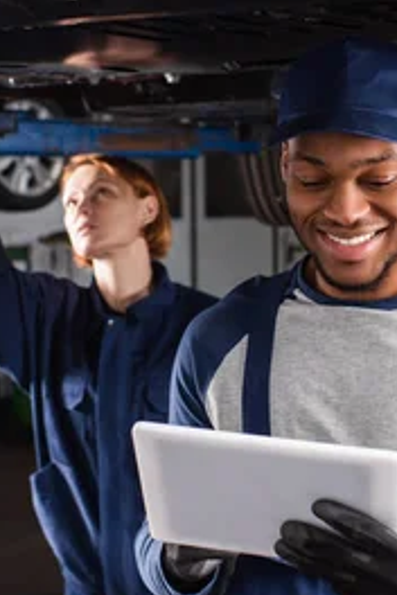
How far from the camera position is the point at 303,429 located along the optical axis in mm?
1369

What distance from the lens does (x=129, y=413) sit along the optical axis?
217 cm

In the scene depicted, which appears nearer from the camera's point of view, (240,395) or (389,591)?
(389,591)

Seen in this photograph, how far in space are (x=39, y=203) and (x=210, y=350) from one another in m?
4.13

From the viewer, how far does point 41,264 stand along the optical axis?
7.86 metres

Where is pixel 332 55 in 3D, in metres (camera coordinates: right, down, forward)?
(0.15, -0.28, 1.35)

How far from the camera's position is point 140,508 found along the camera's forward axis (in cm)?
214

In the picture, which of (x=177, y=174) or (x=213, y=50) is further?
(x=177, y=174)

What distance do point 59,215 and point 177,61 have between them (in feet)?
20.4

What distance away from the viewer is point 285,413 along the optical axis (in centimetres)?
138

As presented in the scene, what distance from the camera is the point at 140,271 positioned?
2.33m

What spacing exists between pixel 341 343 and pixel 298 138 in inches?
9.6

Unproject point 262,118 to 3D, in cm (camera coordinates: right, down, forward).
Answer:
(19, -52, 342)

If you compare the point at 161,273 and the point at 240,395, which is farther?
the point at 161,273

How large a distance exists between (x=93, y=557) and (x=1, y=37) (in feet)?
3.34

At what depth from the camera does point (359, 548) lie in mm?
1126

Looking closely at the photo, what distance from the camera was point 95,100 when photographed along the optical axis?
3.03 meters

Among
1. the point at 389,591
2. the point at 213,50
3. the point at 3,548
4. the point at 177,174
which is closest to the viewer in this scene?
the point at 389,591

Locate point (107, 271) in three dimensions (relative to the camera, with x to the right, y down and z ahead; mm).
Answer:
(-177, -51, 2326)

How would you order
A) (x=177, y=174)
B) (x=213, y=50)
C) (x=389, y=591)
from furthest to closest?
(x=177, y=174)
(x=213, y=50)
(x=389, y=591)

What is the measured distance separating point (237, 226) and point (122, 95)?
21.0 feet

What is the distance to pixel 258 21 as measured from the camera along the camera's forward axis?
1.57m

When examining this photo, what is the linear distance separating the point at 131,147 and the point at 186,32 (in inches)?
85.4
